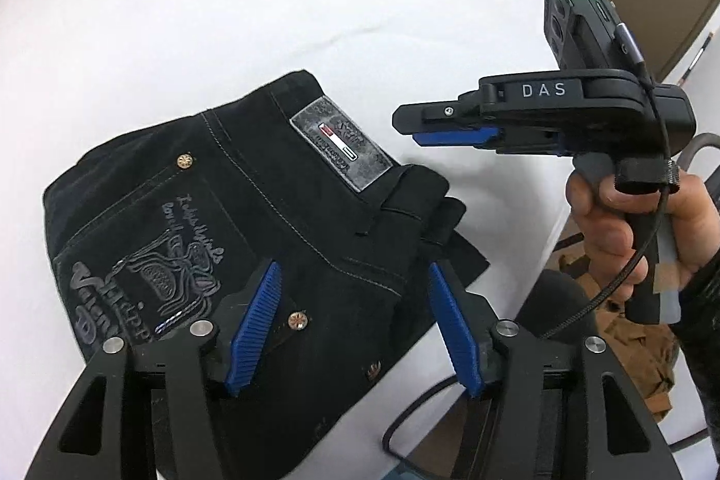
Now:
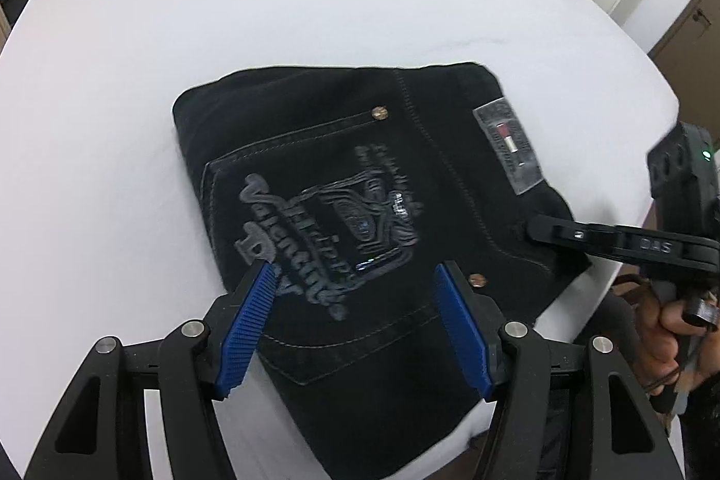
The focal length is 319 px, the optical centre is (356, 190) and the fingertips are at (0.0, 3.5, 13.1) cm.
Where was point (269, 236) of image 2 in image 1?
[91, 316]
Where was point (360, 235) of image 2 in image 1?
[163, 295]
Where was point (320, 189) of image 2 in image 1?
[129, 259]
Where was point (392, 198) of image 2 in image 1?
[190, 250]
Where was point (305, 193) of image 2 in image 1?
[117, 267]
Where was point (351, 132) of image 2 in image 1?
[157, 191]
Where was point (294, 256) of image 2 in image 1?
[108, 331]
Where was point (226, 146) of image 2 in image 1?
[64, 239]
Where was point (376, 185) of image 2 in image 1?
[177, 241]
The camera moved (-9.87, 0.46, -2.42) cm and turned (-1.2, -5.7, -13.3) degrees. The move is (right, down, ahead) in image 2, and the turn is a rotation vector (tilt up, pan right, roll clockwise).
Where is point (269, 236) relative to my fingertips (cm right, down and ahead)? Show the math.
Match in image 1: (91, 316)
Lens distortion: too large to triangulate
Estimated depth ≈ 15.6 cm
Right of the camera ≈ -4.4 cm
Down from the camera ≈ 2.3 cm
From the fingertips = (right, down, depth) - fingertips = (-4.4, 2.3, 15.6) - (0.0, 3.5, 13.1) = (-4.4, -1.2, 2.5) cm
If I closed now, would that point be between the fingertips? no
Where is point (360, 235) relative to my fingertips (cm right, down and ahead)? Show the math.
Match in image 1: (163, 295)
Lens distortion: too large to triangulate
Estimated depth ≈ 16.9 cm
Right of the camera = (x - centre x) × depth / focal length = (360 - 356) × 16.9 / 319 = 0.2 cm
Down from the camera = (y - centre y) × depth / focal length = (235 - 190) × 16.9 / 319 = 2.4 cm
From the fingertips = (right, down, depth) - fingertips = (0.2, 2.4, 16.9) - (0.0, 3.5, 13.1) = (0.2, -1.1, 3.8) cm
If I closed now, would that point be between the fingertips? no
